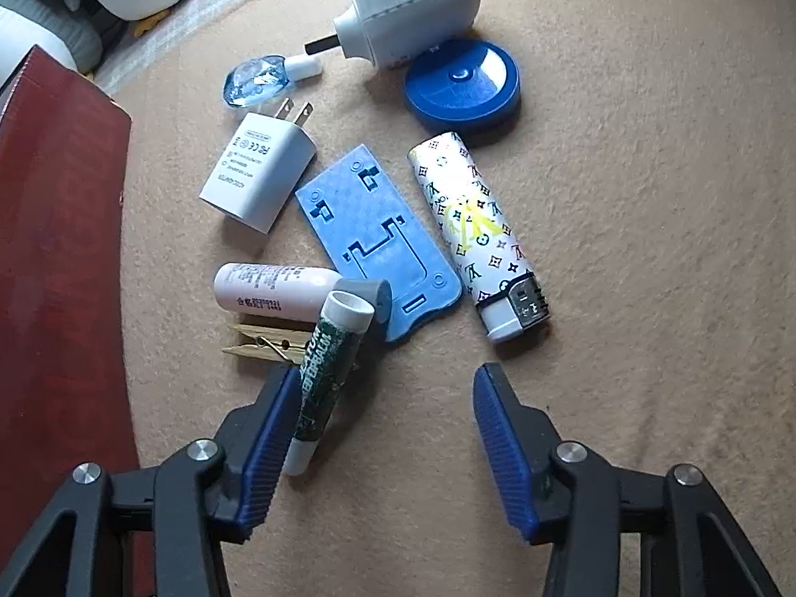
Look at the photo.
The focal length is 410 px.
- Would moving the blue round lid rightward in the camera view bring it horizontally closer to the pink tube located at (270,293)?
- no
- To retreat from the clothespin, should a gripper at the image's centre head right or left in the picture?
- right
- If the image were wrongly displayed as its mirror image, which way would one look from the patterned lighter to find the green lip-balm tube located at (328,375), right or left?
- right
- If this photo were flipped left to right, would the patterned lighter appear to the right or left of the green lip-balm tube located at (328,375)?
- left
- Which way should the pink tube located at (270,293) slide to reach the nearer side edge of the photo, left or right?
- left
- If a spotlight crossed the photo starting at the left edge, would it light the clothespin before or after lighting the centre?
- before
